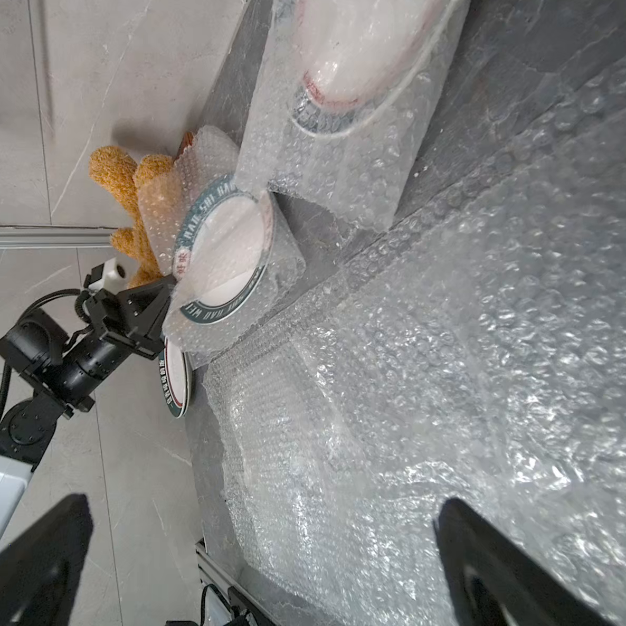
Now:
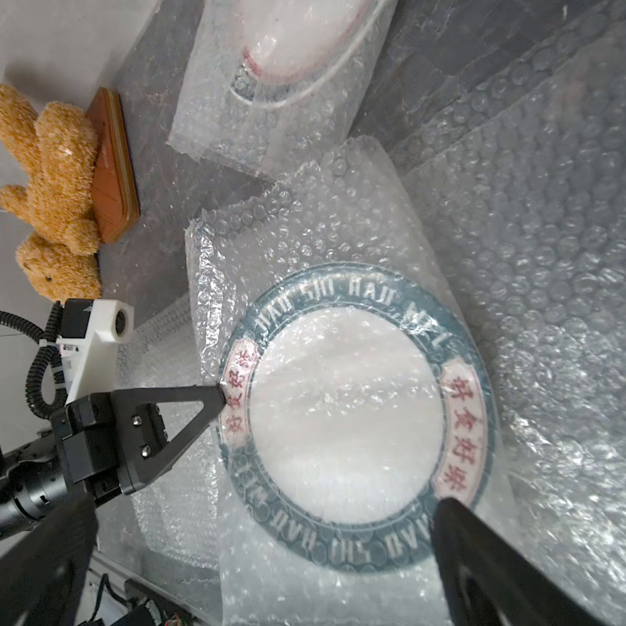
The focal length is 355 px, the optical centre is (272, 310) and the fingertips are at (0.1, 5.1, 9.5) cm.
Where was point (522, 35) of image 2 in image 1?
out of view
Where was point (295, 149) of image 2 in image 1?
[358, 183]
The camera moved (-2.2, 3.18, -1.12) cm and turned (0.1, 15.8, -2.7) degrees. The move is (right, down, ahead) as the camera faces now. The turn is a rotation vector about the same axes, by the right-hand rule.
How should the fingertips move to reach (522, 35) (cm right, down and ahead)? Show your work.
Match in image 1: out of view, so can't triangulate
Depth: about 19.8 cm
Right of the camera: about 14.0 cm
Down from the camera: about -14.3 cm
Offset = (right, down, depth) - fingertips = (14.0, -14.3, 19.8) - (0.1, 5.1, 9.5) = (13.9, -19.4, 10.3) cm
Would closing now pinch that exact spot? no
